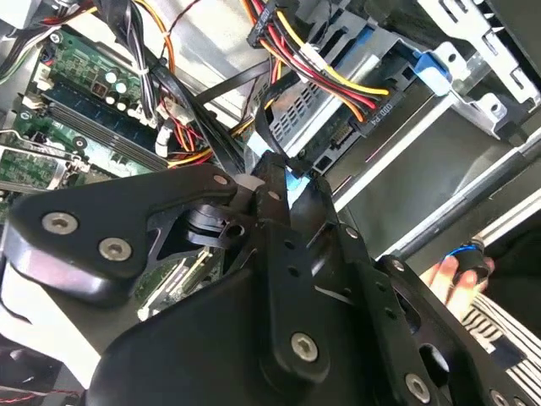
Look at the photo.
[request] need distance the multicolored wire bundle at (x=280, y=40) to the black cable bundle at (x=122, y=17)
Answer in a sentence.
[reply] It comes to 0.094 m.
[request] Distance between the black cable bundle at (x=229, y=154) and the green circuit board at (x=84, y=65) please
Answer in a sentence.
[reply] I get 0.135 m.
